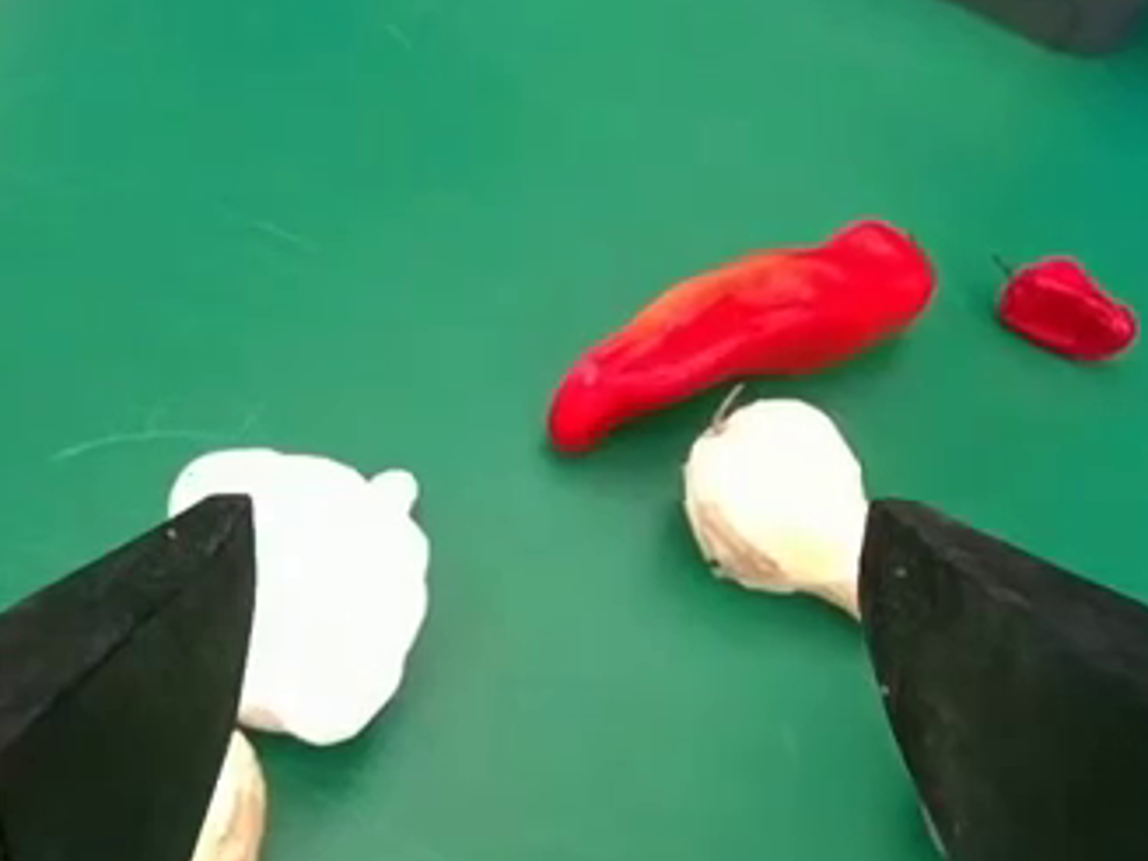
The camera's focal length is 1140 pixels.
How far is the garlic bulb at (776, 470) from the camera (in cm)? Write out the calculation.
Physical size ≈ 4.6 cm
Edge pixels: (764, 591), (784, 399)
Apparent size = √((784 − 764)² + (591 − 399)²) = 193 px
Depth = focal length × physical size / apparent size = 1140 × 4.6 / 193 = 27.2 cm
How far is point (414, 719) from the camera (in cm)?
24.2
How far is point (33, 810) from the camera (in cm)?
6.7
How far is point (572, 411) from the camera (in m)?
0.29
